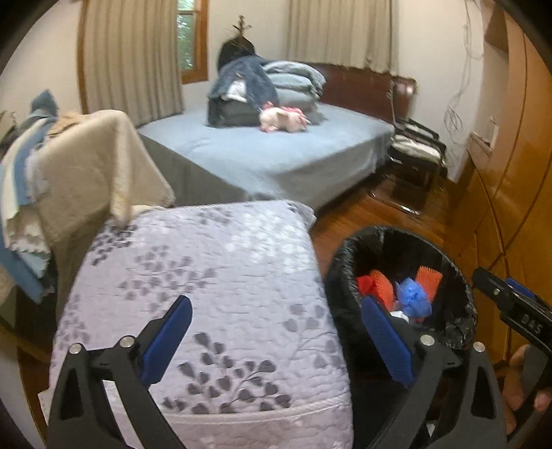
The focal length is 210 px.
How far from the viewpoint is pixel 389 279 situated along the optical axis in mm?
494

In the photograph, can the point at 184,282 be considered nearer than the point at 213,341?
No

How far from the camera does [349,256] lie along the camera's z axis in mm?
387

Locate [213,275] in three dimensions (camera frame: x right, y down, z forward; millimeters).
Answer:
(-121, 97, 390)

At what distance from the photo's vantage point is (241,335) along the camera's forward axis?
301mm

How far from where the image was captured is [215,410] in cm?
20.4

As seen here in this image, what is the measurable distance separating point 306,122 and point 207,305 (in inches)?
48.59

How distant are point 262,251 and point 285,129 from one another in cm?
106.8

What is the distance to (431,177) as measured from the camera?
160.2 centimetres

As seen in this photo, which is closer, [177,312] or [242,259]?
[177,312]

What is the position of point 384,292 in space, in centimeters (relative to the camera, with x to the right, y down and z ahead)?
(26.1, 16.2, 44.6)

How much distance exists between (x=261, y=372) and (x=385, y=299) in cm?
33.6

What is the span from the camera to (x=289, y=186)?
90.6 centimetres

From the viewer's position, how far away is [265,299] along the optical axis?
35.5 centimetres

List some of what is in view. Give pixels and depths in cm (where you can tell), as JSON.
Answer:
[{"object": "lilac floral quilt", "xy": [207, 294], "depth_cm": 35.7}, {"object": "beige blanket", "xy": [93, 172]}]

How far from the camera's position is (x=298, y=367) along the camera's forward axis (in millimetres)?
261

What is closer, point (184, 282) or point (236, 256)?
point (184, 282)

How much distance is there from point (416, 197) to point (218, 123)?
177.0 cm
